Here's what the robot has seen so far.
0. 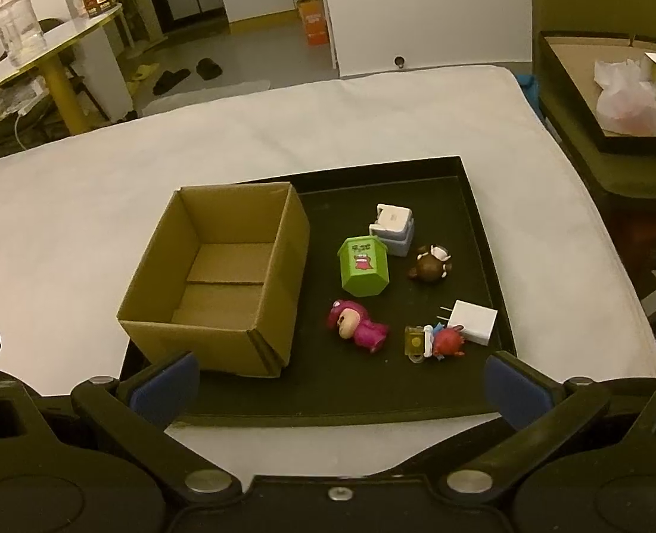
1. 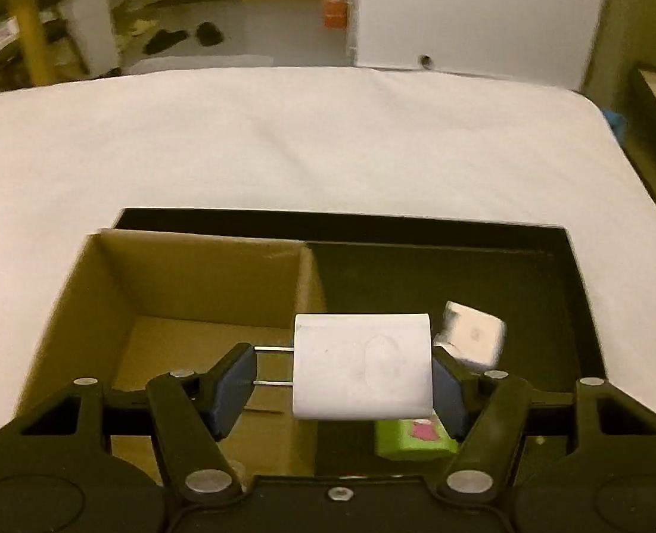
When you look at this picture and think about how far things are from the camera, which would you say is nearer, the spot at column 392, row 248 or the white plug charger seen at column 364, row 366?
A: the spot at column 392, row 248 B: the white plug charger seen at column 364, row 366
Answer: B
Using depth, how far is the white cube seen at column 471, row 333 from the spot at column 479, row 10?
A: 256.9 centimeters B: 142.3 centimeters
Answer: B
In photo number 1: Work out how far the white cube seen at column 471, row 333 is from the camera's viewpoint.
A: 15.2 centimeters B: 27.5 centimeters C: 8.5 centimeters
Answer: B
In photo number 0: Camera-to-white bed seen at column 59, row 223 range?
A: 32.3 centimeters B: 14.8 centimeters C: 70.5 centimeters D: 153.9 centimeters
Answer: C
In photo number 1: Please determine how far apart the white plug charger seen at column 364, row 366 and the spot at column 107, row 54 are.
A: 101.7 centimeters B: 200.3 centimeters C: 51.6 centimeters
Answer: B
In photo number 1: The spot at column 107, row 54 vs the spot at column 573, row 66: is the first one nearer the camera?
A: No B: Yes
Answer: A
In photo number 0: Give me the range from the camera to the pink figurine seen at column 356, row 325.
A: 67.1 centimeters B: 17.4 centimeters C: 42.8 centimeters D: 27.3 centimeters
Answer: C
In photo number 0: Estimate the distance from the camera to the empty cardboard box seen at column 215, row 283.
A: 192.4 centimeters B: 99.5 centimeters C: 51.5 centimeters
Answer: C
